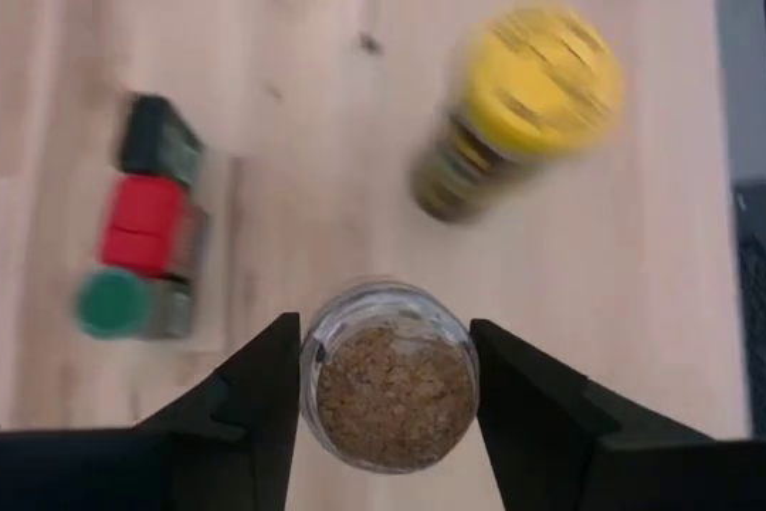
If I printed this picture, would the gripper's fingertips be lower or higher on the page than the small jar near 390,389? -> higher
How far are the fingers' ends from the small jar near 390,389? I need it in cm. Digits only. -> 2.5
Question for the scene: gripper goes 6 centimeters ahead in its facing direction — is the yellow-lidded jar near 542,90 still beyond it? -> nope
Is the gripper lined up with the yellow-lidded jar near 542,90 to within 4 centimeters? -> nope
